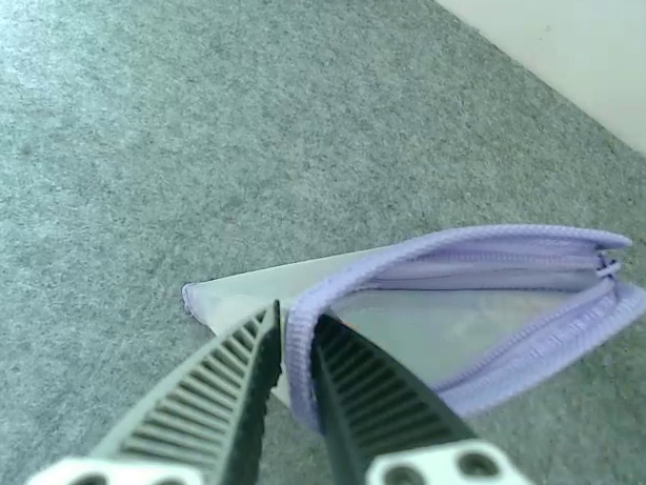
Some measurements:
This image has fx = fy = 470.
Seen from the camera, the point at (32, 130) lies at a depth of 291 millimeters.
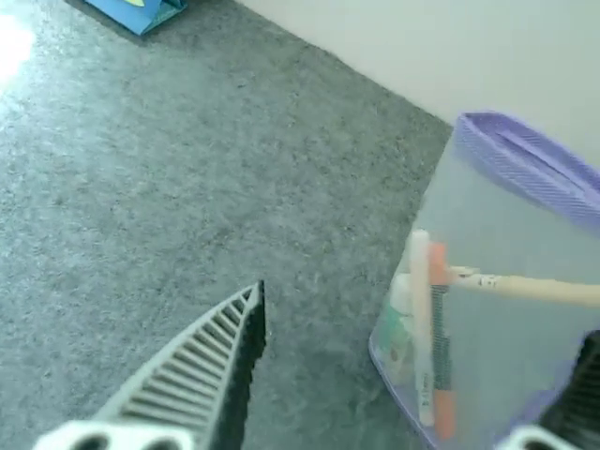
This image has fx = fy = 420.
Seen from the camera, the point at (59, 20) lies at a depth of 414 millimeters.
